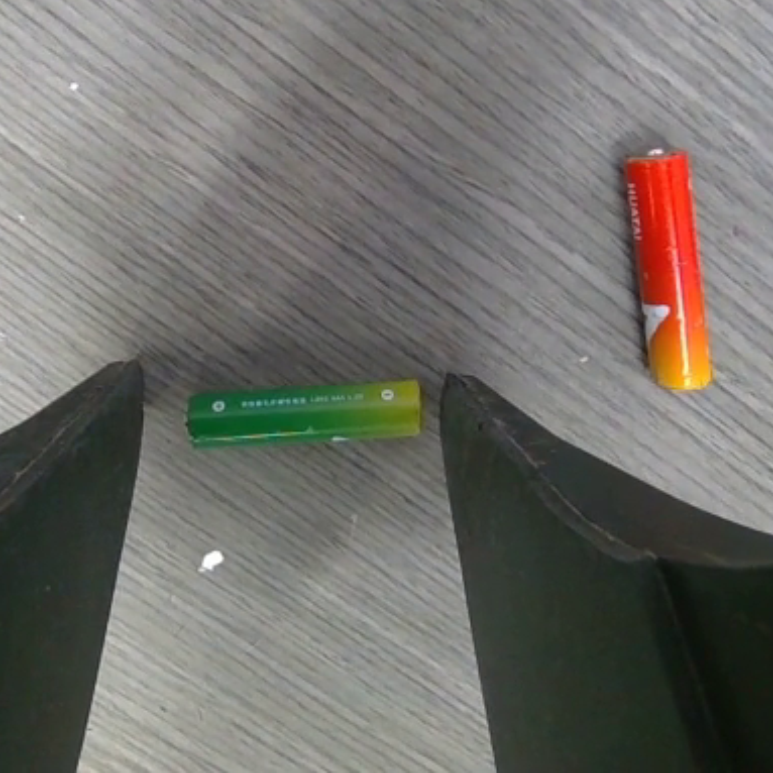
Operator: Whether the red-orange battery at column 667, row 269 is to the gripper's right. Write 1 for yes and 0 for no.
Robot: 1
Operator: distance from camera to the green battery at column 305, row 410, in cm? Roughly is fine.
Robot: The estimated depth of the green battery at column 305, row 410 from the camera is 15cm.
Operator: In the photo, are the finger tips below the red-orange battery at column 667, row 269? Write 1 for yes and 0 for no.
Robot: 1.
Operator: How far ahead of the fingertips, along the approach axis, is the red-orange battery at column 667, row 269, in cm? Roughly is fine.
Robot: Depth-wise, along the approach, the red-orange battery at column 667, row 269 lies in front of the fingers by 1cm.
